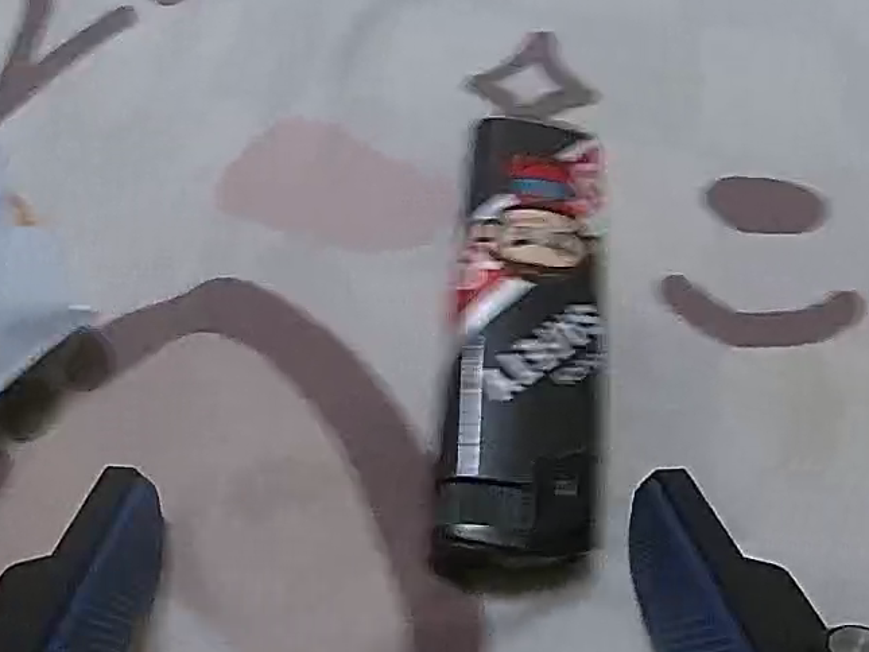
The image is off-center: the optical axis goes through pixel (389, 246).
<question>Locate the black lighter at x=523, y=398 in 3D relative to the camera. Output x, y, z in meters, where the axes are x right, y down, z forward.</question>
<answer>(0.018, 0.019, 0.119)</answer>
